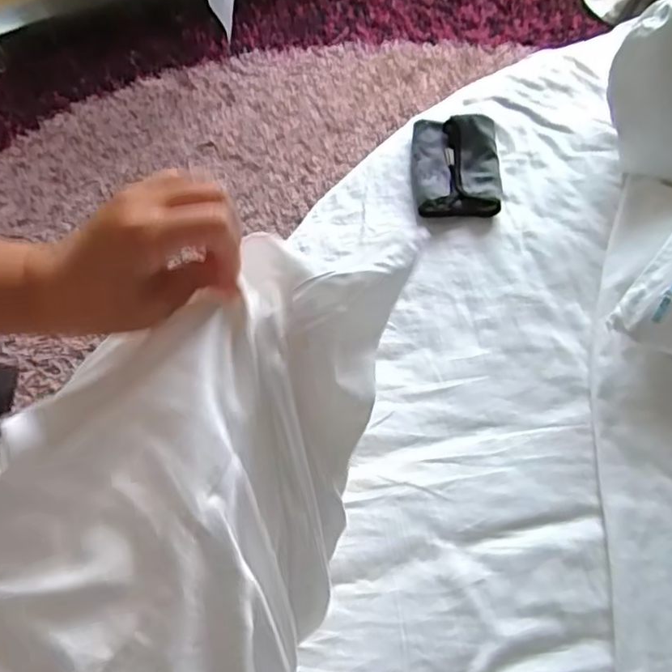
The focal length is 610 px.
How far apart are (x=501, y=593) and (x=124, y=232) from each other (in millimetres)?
468

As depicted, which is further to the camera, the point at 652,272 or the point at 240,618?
the point at 652,272

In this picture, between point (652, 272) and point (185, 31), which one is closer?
point (652, 272)

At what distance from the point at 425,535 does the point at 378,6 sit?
5.179ft

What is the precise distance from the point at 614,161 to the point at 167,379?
730mm

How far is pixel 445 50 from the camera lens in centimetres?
166.1

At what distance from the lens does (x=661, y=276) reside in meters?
0.627

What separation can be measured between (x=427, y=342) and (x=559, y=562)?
25.8 centimetres

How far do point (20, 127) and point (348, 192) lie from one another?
986mm

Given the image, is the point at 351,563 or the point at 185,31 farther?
the point at 185,31

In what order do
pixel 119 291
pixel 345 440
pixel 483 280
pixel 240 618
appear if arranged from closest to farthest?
pixel 240 618 < pixel 119 291 < pixel 345 440 < pixel 483 280

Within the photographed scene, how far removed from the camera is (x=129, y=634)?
0.255 m

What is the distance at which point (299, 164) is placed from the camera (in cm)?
140.0

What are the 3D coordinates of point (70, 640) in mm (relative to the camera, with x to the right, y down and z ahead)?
(-111, 127, 252)

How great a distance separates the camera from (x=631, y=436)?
0.619 m

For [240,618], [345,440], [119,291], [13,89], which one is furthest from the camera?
[13,89]

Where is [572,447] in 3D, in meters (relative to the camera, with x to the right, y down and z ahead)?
(0.244, 0.115, 0.627)

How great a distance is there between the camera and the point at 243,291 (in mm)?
340

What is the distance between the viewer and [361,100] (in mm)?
1503

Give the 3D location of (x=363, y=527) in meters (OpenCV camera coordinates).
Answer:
(0.026, 0.187, 0.591)

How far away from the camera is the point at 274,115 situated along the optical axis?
4.873ft

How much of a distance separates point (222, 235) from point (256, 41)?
148.2 centimetres

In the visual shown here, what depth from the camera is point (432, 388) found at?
2.158ft
